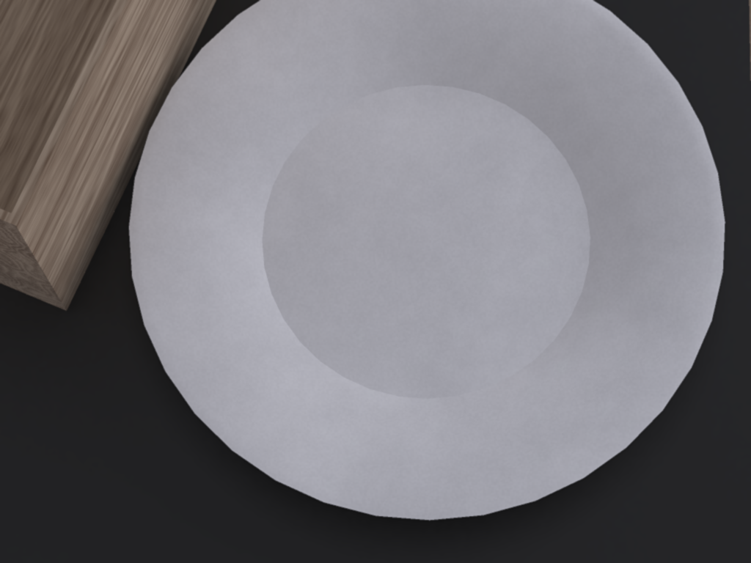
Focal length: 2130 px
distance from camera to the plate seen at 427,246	58.8 cm
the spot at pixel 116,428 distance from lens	58.0 cm
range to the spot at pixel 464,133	59.7 cm
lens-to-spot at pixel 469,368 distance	57.9 cm
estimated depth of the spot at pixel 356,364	58.0 cm
